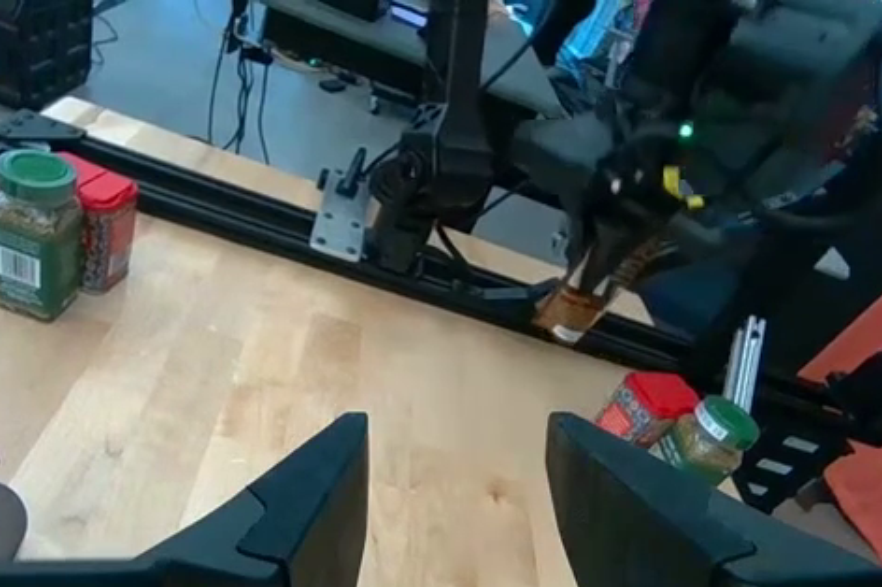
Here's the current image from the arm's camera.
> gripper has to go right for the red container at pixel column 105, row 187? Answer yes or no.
No
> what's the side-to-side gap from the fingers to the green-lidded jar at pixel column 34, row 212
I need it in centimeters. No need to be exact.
About 24 centimeters to the left, I think.
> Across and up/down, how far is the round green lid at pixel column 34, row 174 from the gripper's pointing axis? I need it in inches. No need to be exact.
Shift 9 inches to the left and 1 inch up.
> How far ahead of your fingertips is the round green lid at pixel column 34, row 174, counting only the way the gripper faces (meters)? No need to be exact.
Approx. 0.28 meters.
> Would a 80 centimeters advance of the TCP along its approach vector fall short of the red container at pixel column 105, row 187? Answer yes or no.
No
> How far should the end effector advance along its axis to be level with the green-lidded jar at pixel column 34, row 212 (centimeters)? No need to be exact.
About 28 centimeters, forward only.
